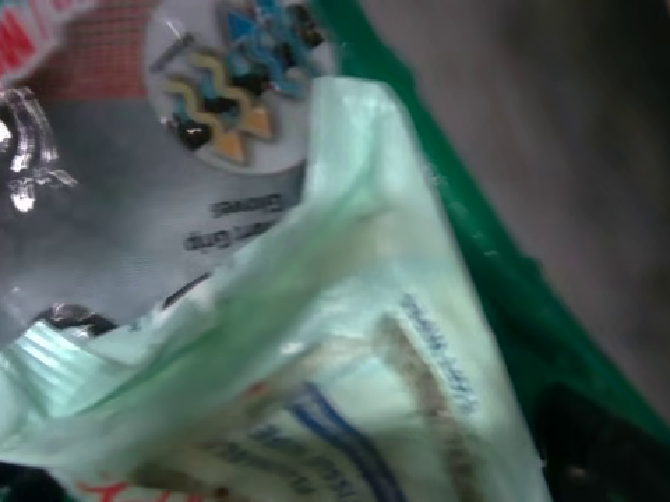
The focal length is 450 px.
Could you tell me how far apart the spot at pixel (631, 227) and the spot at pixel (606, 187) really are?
Straight line: 1.1 centimetres.

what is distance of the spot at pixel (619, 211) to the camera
Close to 9.4 centimetres.

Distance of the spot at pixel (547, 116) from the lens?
Maybe 8.9 centimetres.

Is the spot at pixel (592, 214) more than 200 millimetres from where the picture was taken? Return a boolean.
False

